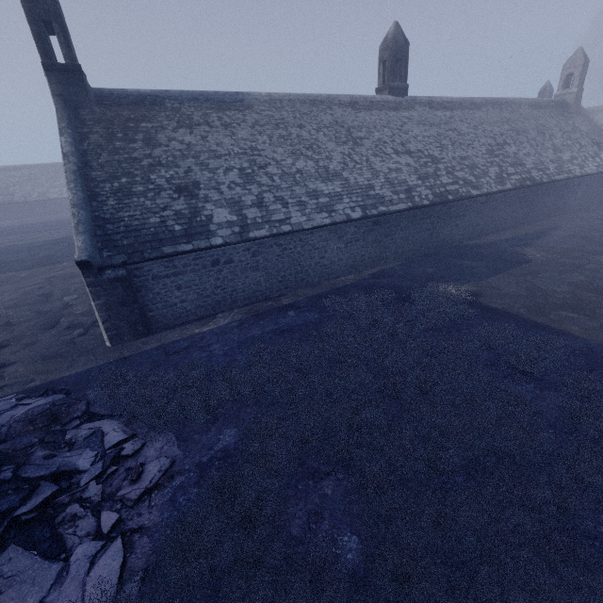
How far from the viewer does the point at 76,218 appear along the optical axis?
33.7 ft

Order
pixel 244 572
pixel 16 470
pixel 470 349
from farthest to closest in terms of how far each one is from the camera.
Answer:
pixel 470 349 → pixel 16 470 → pixel 244 572

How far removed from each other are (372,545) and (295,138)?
16658 mm

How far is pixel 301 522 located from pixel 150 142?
14607mm

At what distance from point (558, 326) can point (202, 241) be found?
12688mm

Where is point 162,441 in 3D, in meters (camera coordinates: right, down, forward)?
(-3.14, 3.16, 6.82)

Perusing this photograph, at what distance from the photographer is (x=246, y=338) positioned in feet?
35.0

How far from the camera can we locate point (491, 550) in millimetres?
4234

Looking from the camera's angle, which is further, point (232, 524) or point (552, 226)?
point (552, 226)

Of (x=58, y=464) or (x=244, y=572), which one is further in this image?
(x=58, y=464)

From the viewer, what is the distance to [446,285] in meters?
12.5

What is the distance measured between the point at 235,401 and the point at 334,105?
1851 centimetres

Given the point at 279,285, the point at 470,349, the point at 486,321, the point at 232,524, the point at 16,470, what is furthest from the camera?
the point at 279,285

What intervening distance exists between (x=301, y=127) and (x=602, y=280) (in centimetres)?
1573

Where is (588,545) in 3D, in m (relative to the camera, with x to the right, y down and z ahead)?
(4.28, 3.65, 4.50)

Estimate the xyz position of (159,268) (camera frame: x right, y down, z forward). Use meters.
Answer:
(-5.23, -1.20, 11.12)

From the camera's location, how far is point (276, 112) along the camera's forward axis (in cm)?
1639

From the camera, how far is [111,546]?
4727 mm

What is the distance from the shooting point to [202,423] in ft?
22.5

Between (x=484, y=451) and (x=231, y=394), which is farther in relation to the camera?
(x=231, y=394)

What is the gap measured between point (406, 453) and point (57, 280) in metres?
22.1

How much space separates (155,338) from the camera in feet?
36.7

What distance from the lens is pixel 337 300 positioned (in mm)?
12125
